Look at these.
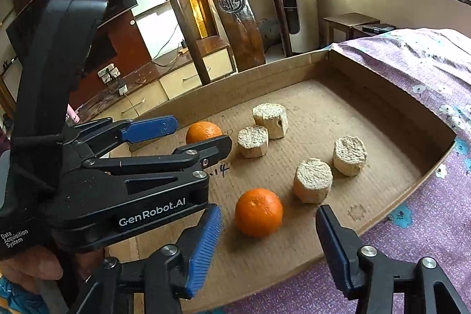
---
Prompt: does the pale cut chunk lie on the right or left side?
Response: right

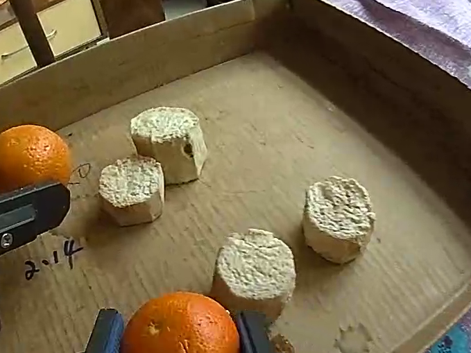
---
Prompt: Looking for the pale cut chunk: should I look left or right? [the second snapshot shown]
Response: left

